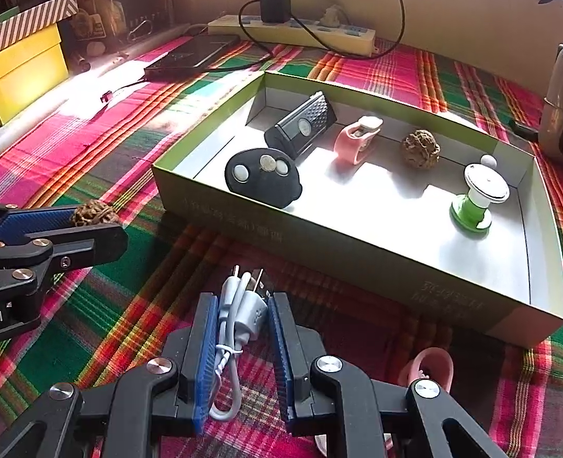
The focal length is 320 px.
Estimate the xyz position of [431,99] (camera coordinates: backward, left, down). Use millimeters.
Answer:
(-314, -174, -142)

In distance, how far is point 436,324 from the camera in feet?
0.48

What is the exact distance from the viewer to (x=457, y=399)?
123 mm

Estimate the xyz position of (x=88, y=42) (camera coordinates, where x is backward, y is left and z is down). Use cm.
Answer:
(-42.3, 33.0, -33.3)

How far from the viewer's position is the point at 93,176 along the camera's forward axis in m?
0.22

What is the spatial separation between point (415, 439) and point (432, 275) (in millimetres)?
83

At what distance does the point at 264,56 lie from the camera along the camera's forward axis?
1.236ft

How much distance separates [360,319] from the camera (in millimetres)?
151

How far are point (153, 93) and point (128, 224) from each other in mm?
190

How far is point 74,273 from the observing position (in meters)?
0.16

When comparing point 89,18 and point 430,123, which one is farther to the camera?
point 89,18

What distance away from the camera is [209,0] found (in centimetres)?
50.4

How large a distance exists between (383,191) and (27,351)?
23.9 cm

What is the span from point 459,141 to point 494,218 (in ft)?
0.21

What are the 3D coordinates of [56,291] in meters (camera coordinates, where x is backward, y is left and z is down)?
(-0.151, 0.128, 0.037)

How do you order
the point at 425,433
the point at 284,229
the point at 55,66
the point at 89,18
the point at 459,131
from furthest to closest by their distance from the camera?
the point at 89,18, the point at 55,66, the point at 459,131, the point at 284,229, the point at 425,433

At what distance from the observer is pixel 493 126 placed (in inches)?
11.36

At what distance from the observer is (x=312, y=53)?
0.38 metres

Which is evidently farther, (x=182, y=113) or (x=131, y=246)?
(x=182, y=113)

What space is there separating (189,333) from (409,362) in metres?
0.10

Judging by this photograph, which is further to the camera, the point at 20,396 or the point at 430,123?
the point at 430,123

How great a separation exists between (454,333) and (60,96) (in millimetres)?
482

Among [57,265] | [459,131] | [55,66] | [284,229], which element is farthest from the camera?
[55,66]
